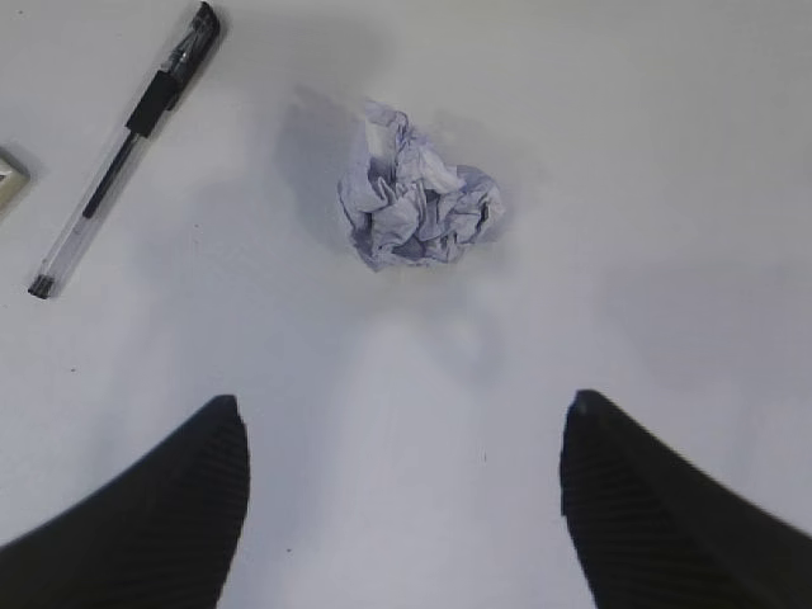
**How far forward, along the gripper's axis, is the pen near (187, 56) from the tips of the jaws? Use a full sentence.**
The approach-axis offset between the TCP and the pen near (187, 56) is 20.1 centimeters.

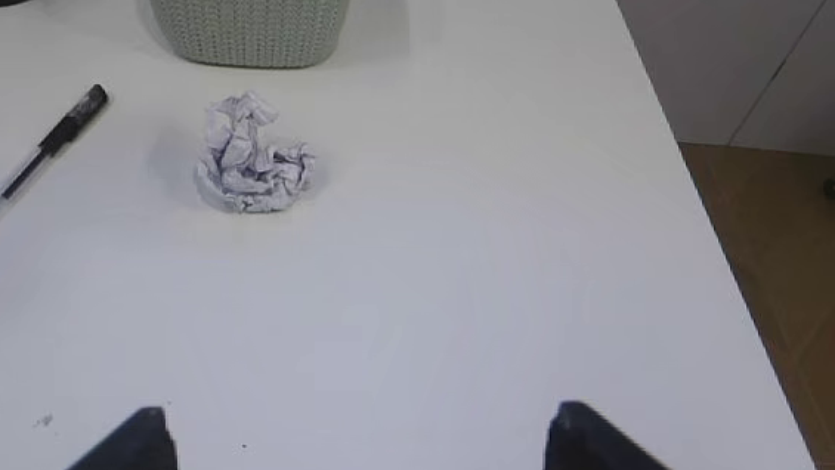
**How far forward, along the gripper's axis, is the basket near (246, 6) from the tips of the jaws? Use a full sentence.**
The approach-axis offset between the TCP and the basket near (246, 6) is 41.2 centimeters.

